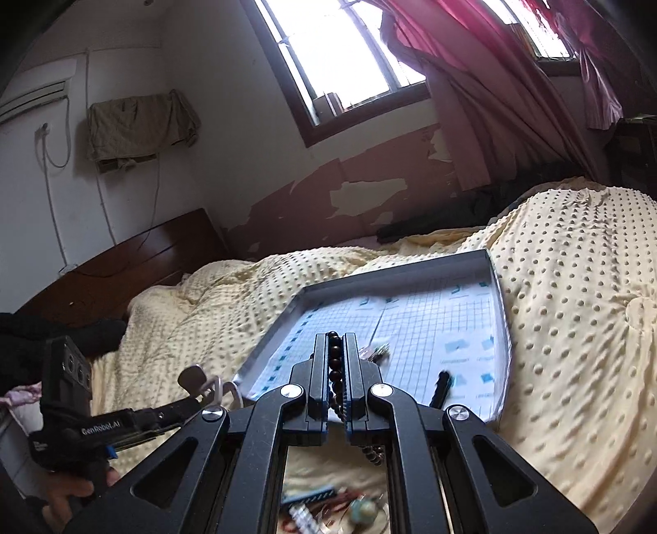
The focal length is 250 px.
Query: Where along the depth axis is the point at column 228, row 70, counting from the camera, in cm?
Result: 105.0 cm
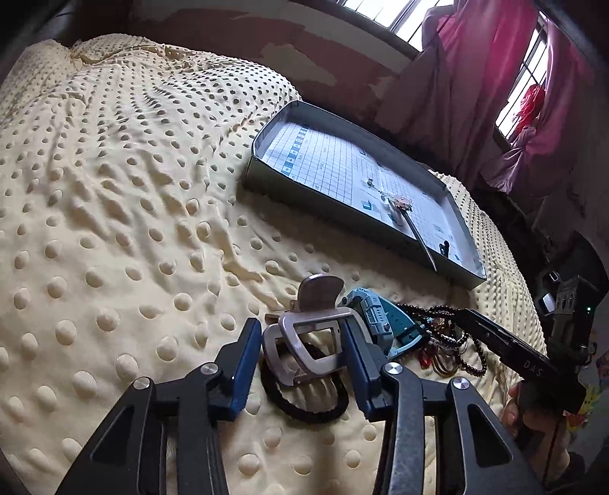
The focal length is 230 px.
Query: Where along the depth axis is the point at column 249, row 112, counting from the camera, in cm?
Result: 28.1 cm
